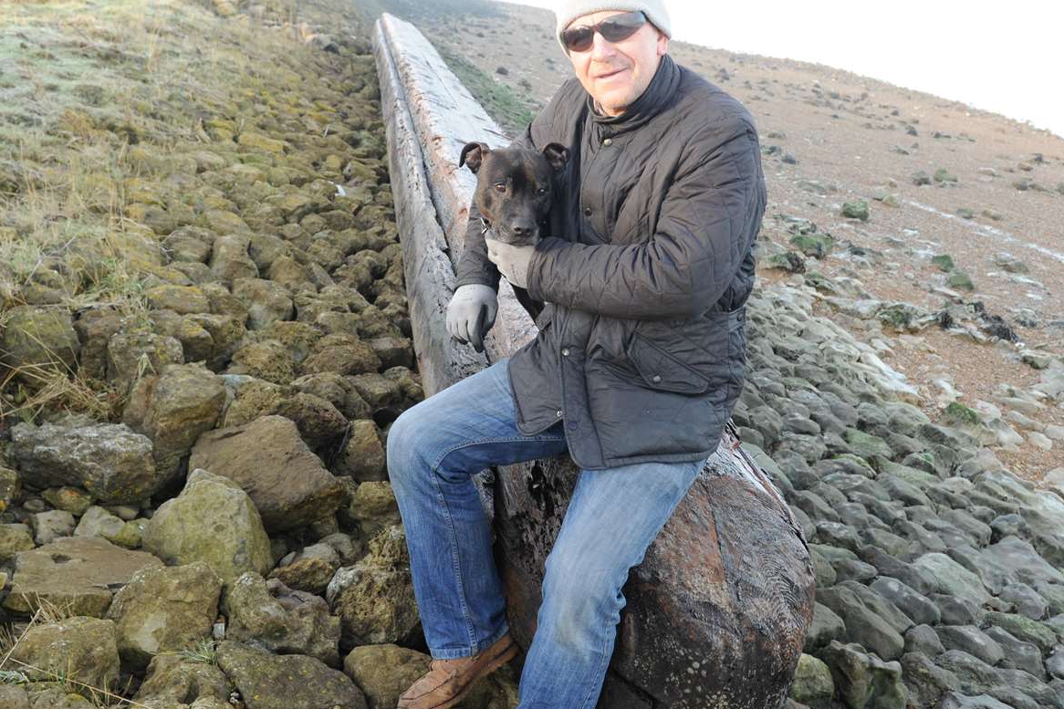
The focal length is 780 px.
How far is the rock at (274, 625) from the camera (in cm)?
227.5
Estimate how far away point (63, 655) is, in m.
1.996
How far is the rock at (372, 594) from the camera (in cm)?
246.7
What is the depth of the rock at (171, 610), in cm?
220.1
